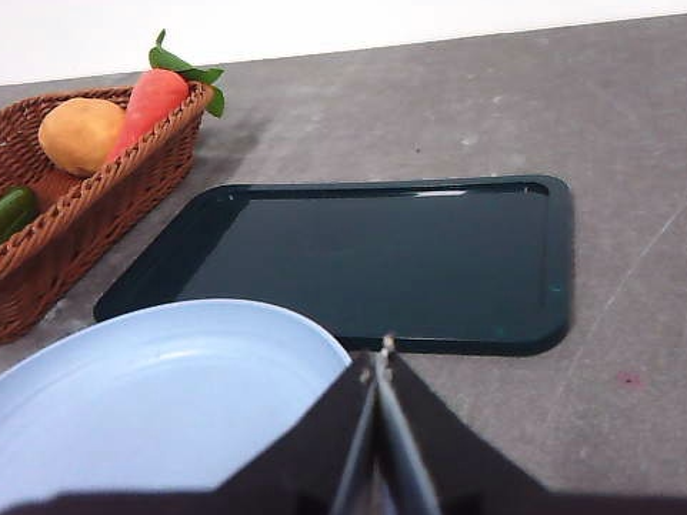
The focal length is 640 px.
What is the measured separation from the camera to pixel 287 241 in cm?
41.3

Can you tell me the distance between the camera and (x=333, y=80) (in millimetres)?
668

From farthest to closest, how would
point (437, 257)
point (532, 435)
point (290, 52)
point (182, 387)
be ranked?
point (290, 52)
point (437, 257)
point (182, 387)
point (532, 435)

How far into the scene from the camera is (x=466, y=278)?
1.130ft

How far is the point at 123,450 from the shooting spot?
0.294m

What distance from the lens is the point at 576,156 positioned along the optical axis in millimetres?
439

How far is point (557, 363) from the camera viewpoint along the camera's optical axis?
0.940 feet

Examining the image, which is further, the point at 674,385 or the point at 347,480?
the point at 674,385

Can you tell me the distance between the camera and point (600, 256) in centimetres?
34.3

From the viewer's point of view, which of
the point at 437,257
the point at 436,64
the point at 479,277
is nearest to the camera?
the point at 479,277

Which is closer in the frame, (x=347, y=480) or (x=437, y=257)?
(x=347, y=480)

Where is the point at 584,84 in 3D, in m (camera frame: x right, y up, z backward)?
(0.206, 0.148, -0.538)

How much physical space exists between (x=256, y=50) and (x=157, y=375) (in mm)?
540

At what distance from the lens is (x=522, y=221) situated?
37.8 centimetres

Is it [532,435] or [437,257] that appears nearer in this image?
[532,435]

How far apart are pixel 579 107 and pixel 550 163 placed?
0.312 ft

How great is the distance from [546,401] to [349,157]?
0.289m

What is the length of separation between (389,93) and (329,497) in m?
0.565

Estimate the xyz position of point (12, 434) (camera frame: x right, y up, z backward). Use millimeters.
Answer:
(-154, -83, -312)

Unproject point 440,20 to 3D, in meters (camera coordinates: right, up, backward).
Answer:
(0.107, 0.262, -0.701)

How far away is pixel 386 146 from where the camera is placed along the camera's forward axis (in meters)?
0.514

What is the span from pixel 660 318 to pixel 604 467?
0.298ft

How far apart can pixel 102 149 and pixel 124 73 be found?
37.3cm
